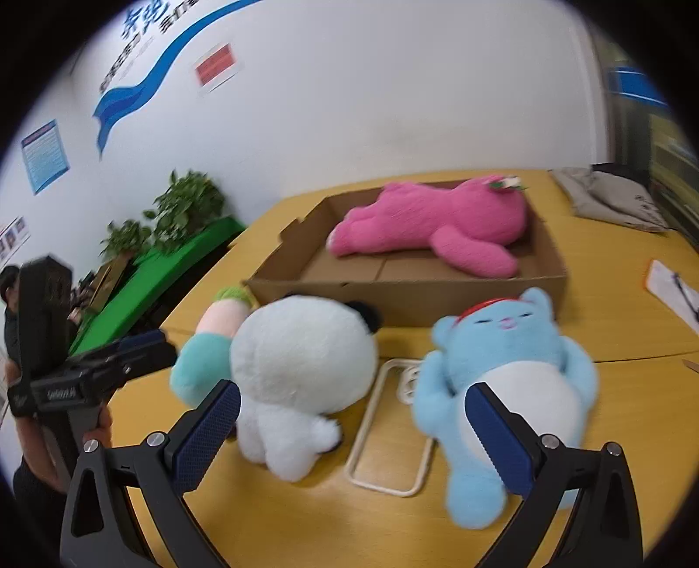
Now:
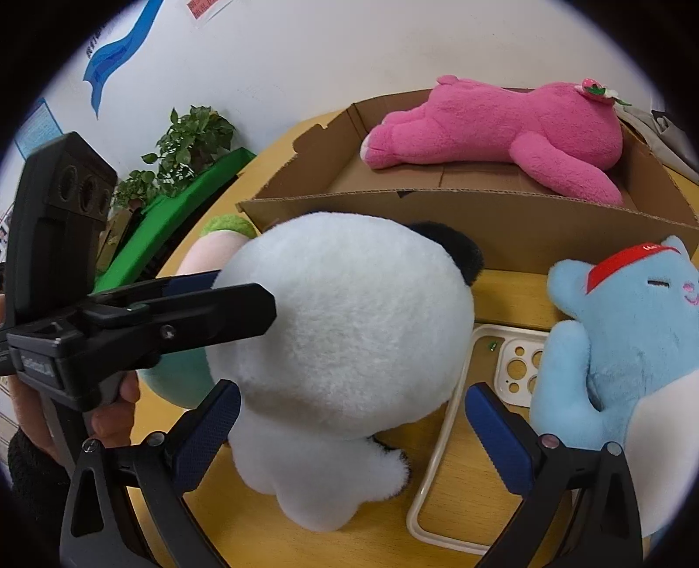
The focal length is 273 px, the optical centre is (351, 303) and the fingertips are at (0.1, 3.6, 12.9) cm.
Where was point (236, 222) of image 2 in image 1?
[240, 292]
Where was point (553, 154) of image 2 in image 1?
[459, 241]
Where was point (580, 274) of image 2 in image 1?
[450, 323]
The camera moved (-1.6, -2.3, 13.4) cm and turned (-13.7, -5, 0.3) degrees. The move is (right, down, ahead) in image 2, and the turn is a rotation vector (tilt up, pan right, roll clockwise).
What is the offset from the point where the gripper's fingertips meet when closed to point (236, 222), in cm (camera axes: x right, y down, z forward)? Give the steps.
Match in image 1: (240, 292)
Lens distortion: too large to triangulate
Depth by eye ≈ 25.0 cm
Right of the camera ≈ -11.7 cm
Down from the camera ≈ -8.2 cm
From the fingertips = (right, down, depth) - fingertips = (-11.7, -8.2, 25.0) - (0.1, 3.6, 12.9) = (-11.8, -11.8, 12.1) cm
Between the fingers? no
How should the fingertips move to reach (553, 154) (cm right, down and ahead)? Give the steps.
Match in image 1: (459, 241)
Lens distortion: too large to triangulate
Depth by eye ≈ 17.8 cm
Right of the camera ≈ 19.5 cm
Down from the camera ≈ -14.4 cm
From the fingertips = (right, down, depth) - fingertips = (19.5, -14.4, 17.8) - (0.1, 3.6, 12.9) = (19.4, -18.0, 4.9) cm
Between the fingers? no
